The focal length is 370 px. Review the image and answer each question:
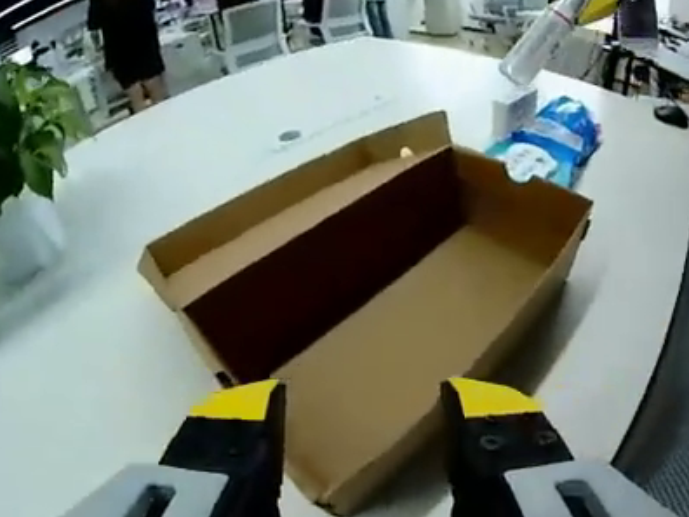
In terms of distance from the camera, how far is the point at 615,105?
598mm

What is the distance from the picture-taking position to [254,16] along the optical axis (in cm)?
215.6

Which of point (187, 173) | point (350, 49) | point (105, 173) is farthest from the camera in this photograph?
point (350, 49)

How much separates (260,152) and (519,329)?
1.585 ft

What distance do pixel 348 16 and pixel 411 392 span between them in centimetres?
321.8

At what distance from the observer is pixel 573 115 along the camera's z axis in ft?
1.433

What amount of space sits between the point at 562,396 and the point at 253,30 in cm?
277.1

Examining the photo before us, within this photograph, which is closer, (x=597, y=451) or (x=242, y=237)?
(x=597, y=451)

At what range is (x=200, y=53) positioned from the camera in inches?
103.01

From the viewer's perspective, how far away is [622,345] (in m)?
0.250

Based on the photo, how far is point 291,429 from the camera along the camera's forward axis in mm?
249

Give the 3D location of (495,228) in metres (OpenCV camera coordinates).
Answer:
(0.154, -0.028, 0.354)

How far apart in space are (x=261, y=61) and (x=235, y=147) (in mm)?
2264

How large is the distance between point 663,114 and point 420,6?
15.848 ft

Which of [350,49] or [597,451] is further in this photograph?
[350,49]

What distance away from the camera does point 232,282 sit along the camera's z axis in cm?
24.4

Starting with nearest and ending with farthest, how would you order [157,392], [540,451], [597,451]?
[540,451]
[597,451]
[157,392]

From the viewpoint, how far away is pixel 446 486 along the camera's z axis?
0.207 m

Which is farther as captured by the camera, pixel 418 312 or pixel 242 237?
pixel 242 237

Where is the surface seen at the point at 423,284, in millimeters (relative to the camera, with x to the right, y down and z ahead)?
(73, 25, 334)

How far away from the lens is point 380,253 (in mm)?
331

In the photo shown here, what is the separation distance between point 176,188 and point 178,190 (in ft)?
0.036

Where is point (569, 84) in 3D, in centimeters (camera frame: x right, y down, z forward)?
(54.4, -41.0, 69.4)
